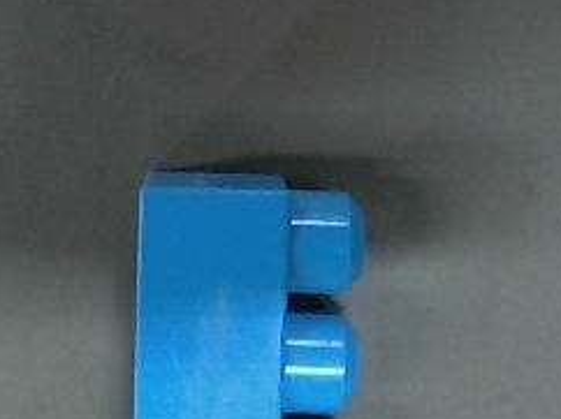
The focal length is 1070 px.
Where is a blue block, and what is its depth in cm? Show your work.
Pixel: (228, 362)
Edge pixels: (135, 363), (355, 369)
Size in the image = √((355 − 135)² + (369 − 363)²) = 220 px
Physical size ≈ 5.6 cm
Depth = focal length × physical size ÷ size in the image = 1070 × 5.6 ÷ 220 = 27.2 cm
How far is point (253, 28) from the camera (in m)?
0.287
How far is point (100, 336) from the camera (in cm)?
29.7
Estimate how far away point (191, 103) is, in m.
0.289
